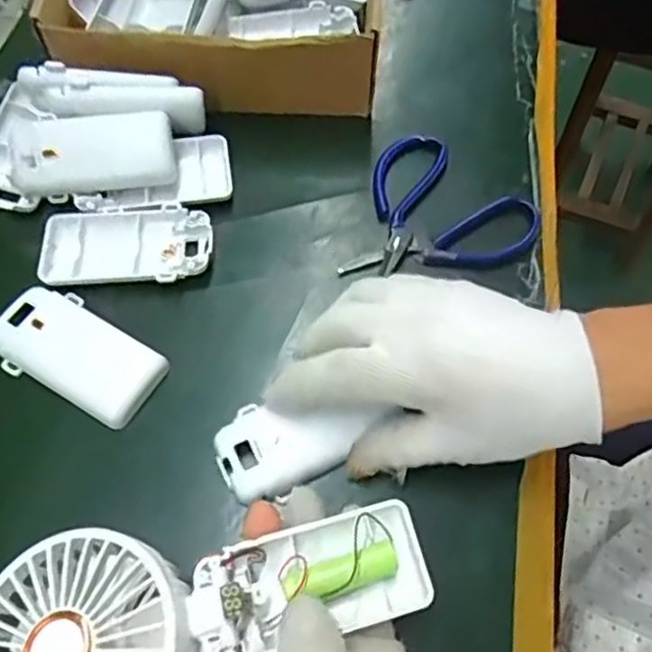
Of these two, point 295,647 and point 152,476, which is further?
point 152,476

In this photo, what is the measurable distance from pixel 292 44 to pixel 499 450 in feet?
0.867

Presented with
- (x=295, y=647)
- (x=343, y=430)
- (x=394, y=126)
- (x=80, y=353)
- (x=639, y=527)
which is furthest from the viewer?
(x=394, y=126)

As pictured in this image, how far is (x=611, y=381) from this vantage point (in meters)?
0.294

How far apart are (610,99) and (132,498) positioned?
1201 millimetres

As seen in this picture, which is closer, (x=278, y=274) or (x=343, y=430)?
(x=343, y=430)

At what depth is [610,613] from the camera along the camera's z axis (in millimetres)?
361

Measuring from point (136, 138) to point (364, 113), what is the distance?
0.499 feet

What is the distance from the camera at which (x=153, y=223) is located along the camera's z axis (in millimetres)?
386

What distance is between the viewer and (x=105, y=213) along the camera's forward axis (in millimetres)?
388

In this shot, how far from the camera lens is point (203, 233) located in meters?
0.383

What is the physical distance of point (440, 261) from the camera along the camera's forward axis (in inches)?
15.02

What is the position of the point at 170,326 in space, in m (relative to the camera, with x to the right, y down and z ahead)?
(-0.087, 0.000, 0.369)

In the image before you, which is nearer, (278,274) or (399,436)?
(399,436)

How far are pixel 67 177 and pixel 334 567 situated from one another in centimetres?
27.8

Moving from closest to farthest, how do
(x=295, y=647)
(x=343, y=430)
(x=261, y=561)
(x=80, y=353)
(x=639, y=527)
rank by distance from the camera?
(x=295, y=647)
(x=261, y=561)
(x=343, y=430)
(x=80, y=353)
(x=639, y=527)

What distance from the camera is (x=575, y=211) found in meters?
1.115

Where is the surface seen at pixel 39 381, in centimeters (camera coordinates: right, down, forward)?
(-15.2, 2.9, 35.1)

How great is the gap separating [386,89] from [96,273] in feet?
0.765

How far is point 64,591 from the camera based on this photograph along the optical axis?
265 mm

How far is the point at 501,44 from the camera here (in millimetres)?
472

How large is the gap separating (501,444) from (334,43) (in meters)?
0.255

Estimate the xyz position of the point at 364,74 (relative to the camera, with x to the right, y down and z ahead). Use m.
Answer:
(0.025, -0.162, 0.405)
